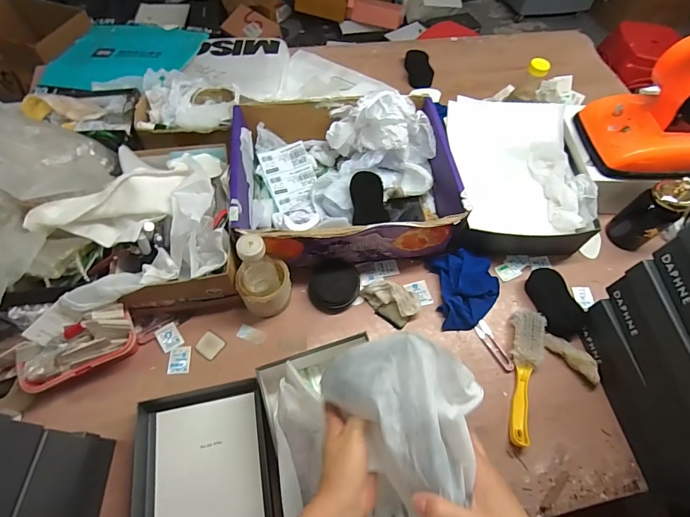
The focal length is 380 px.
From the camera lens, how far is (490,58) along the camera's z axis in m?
1.081

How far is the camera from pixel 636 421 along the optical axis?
589mm

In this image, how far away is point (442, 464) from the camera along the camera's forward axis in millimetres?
348

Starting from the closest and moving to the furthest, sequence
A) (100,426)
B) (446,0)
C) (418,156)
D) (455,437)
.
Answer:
(455,437) < (100,426) < (418,156) < (446,0)

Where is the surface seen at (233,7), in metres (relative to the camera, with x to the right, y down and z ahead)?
(-0.648, -1.459, 2.217)

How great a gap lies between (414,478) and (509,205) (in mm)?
607

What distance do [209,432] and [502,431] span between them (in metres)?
0.466

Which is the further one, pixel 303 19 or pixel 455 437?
pixel 303 19

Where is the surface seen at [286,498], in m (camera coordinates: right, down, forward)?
(-0.070, 0.291, 0.461)

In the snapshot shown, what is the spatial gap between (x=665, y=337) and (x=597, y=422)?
195 mm

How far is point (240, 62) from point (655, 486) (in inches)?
47.77

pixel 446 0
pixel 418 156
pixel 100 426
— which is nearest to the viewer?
pixel 100 426

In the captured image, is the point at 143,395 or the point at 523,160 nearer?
the point at 143,395

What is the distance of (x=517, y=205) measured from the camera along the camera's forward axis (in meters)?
0.784

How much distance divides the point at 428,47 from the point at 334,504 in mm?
1153

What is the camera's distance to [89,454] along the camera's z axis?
49.8 centimetres

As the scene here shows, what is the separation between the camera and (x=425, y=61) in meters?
1.030

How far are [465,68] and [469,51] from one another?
0.360 feet

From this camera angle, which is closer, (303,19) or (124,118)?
(124,118)

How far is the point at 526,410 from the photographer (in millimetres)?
621

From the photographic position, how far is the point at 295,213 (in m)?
0.738

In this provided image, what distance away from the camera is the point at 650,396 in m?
0.557

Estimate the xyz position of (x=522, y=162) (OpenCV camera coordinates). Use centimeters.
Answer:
(37.4, -20.3, 79.8)
